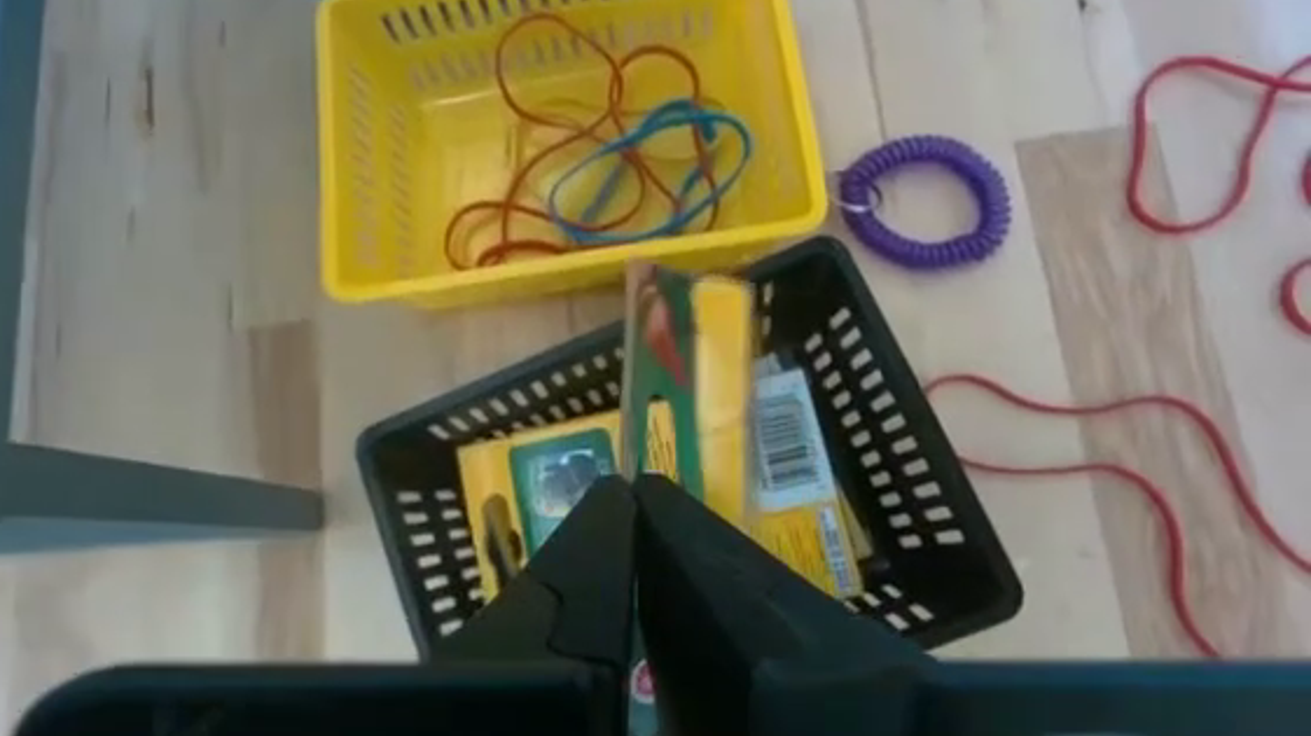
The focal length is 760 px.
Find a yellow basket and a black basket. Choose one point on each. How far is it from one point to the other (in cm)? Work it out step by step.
Yellow basket: pixel (414, 113), depth ≈ 30.0 cm
Black basket: pixel (940, 578), depth ≈ 20.9 cm
Offset in the image plane ≈ 22.9 cm
Depth offset = 30.0 − 20.9 = 9.1 cm
Distance = √(offset in the image plane² + depth offset²) = √(22.9² + 9.1²) = 24.6 cm
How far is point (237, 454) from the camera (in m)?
0.292
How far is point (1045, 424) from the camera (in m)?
0.247
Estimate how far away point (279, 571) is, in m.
0.280
